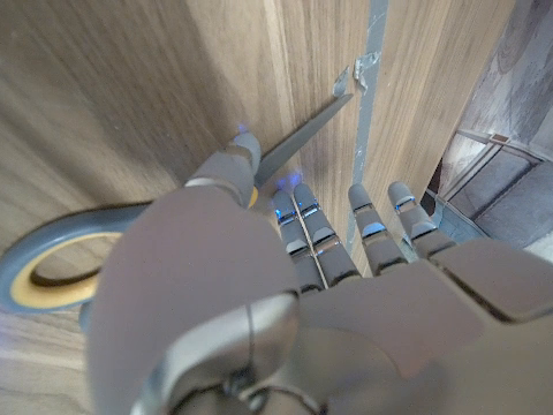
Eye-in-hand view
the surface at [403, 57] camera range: 19.9 centimeters.
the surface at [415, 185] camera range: 44.9 centimeters.
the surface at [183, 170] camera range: 13.5 centimeters.
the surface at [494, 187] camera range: 41.3 centimeters.
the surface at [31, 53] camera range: 8.3 centimeters.
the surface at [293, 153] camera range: 17.3 centimeters.
